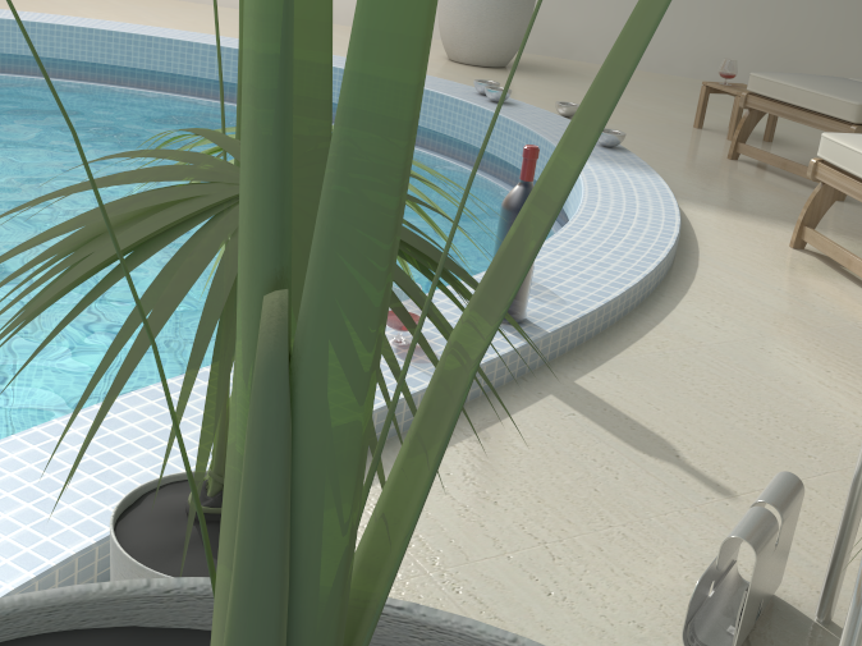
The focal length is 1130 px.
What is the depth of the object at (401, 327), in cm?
255.8
